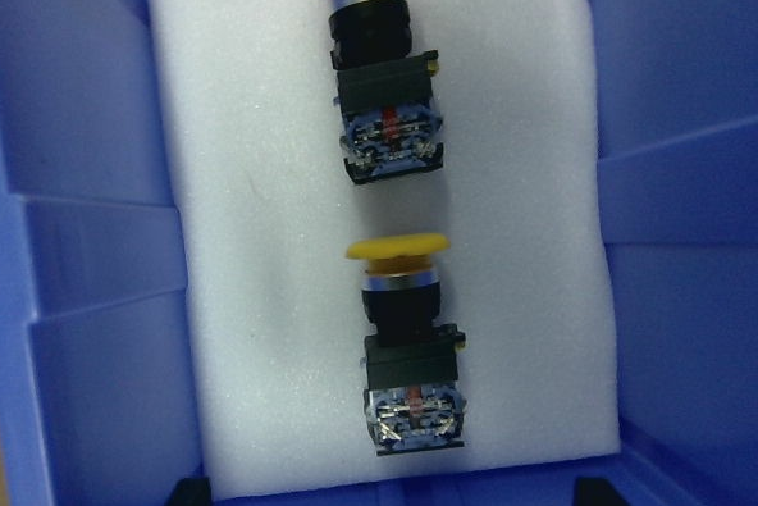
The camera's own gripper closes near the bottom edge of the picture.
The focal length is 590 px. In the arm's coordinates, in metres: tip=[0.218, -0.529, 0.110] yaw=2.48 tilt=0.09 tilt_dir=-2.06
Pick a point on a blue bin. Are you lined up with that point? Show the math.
Blue bin: at (73, 219)
Spot straight below the gripper: (389, 431)
Gap right in the image ≈ -0.086 m
Gap up in the image ≈ 0.074 m
Image right, in the arm's axes = (cos(yaw), sin(yaw)) = (cos(2.48), sin(2.48)) = (-0.789, 0.614)
Image up, in the arm's axes = (-sin(yaw), cos(yaw)) = (-0.614, -0.789)
Move = gap right × image right + gap up × image up = -0.086 × (-0.789, 0.614) + 0.074 × (-0.614, -0.789) = (0.022, -0.111) m
Goal = tip + move = (0.218, -0.529) + (0.022, -0.111) = (0.240, -0.640) m
Length of the move = √(0.022² + (-0.111)²) = 0.113 m
Lined up (within 0.02 m)? 0.113 ≥ 0.02, so no
